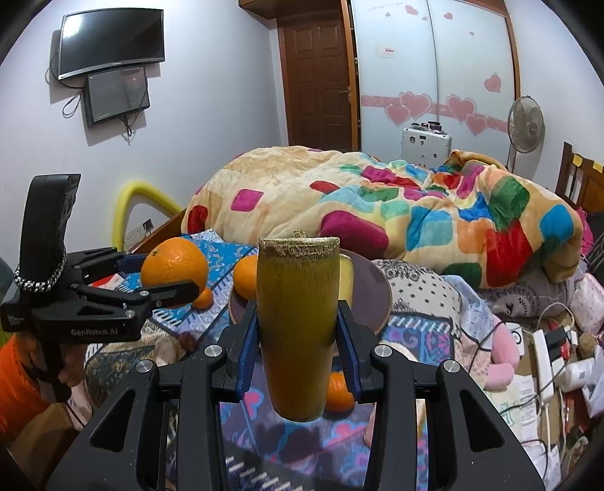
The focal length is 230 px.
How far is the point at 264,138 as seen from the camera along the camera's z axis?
7.783 feet

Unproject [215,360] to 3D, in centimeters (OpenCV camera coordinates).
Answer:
(-2.7, 3.8, 7.1)

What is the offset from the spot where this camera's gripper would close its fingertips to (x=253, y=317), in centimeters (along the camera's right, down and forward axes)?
(-2.0, -0.6, -2.5)

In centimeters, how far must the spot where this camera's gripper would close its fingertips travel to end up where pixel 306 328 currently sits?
3.5

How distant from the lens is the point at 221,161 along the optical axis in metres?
1.817

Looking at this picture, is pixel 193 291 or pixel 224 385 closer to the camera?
pixel 224 385

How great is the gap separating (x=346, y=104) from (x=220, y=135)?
55.98 inches

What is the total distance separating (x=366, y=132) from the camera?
5.853 feet

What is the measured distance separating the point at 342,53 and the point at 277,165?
7.086ft

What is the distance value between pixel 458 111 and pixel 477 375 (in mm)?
1984

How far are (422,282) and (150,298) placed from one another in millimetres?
310

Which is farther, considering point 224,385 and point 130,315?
point 130,315

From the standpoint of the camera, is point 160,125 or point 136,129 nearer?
point 136,129

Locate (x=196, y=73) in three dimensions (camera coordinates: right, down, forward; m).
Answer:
(-0.741, -1.326, 1.261)

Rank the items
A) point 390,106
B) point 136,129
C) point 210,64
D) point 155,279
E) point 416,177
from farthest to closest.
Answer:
1. point 390,106
2. point 210,64
3. point 136,129
4. point 416,177
5. point 155,279

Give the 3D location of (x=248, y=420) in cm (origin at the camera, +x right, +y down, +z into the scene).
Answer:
(-4.0, 14.9, 16.3)

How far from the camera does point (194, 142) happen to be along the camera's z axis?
4.885 ft

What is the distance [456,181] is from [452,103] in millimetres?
1196

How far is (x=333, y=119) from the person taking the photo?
2.327 metres

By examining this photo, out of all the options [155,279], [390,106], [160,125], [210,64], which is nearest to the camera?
[155,279]

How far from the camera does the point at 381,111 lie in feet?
5.339

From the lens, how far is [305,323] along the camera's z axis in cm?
9.4

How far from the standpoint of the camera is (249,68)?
180.6cm

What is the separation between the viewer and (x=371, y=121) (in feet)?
5.621

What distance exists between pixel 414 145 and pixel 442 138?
229 millimetres

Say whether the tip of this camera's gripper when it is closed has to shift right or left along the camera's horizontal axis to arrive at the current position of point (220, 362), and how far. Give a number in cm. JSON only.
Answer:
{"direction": "left", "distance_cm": 2.7}

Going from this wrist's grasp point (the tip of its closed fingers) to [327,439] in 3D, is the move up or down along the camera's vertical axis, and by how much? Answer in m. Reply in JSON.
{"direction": "down", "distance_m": 0.120}
